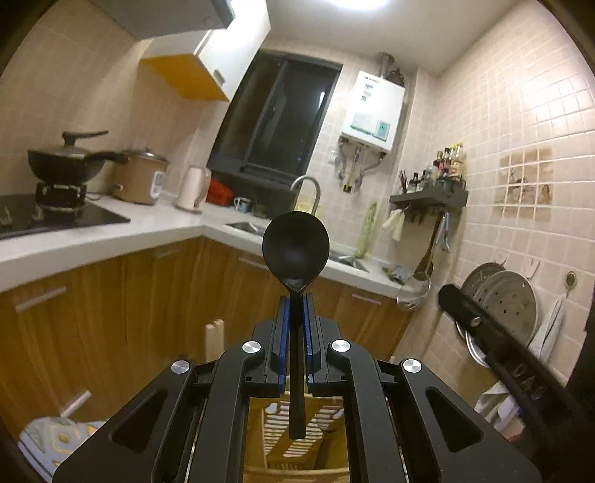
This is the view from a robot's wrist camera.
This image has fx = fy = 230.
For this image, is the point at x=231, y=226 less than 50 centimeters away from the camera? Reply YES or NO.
NO
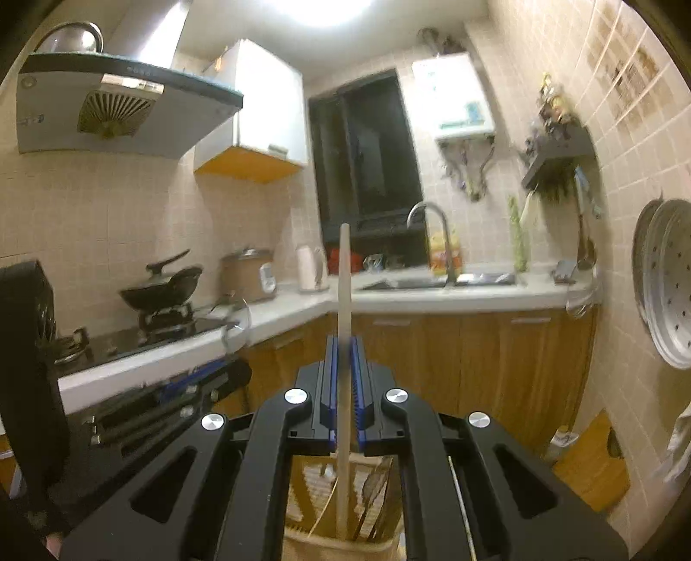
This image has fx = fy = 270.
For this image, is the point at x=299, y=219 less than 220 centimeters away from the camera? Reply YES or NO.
YES
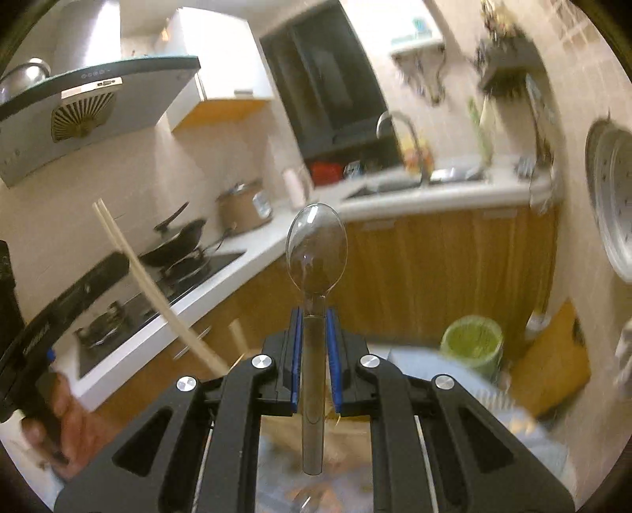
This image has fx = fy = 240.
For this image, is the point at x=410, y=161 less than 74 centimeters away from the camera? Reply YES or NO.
NO
